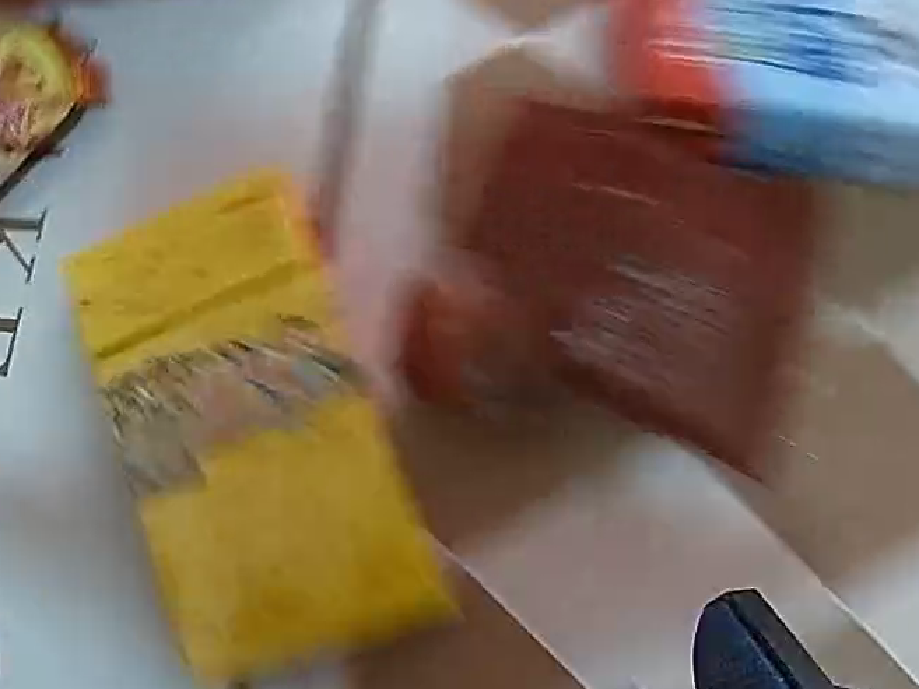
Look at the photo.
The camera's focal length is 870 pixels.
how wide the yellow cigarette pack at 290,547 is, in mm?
It measures about 54 millimeters.
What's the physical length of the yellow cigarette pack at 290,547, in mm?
102 millimeters or so.
